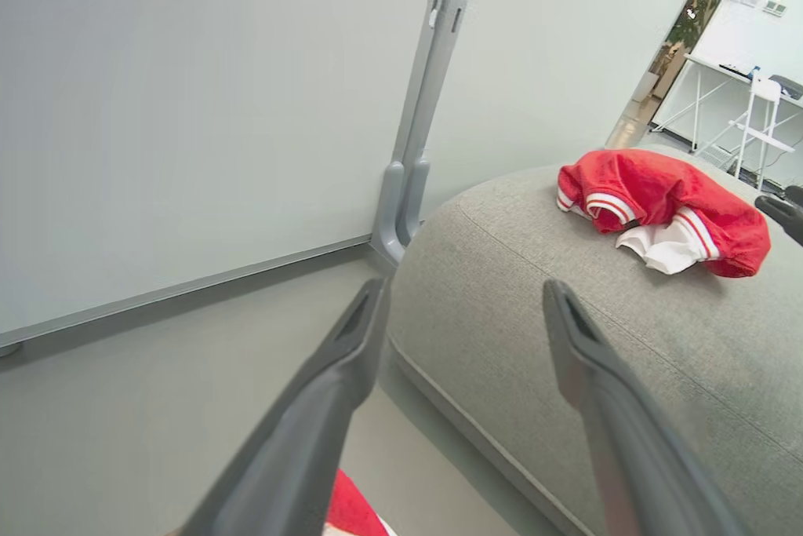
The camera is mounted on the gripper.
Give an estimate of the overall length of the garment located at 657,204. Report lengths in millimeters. 217mm
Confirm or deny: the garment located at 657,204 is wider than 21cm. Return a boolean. false
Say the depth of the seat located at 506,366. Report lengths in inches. 16.2in
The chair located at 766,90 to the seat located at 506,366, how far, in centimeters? 331.7cm
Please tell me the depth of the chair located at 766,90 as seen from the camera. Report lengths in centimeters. 258.0cm
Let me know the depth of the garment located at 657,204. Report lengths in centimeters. 41.0cm
